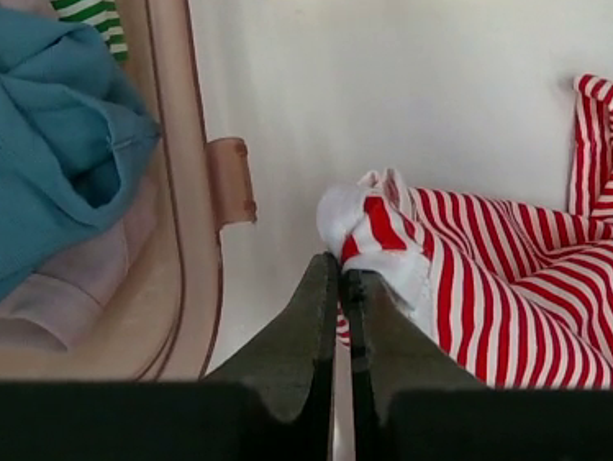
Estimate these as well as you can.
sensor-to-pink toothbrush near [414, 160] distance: Pink toothbrush not visible.
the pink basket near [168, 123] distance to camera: 11.5 inches.
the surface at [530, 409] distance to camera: 1.3 inches.
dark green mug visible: 0.
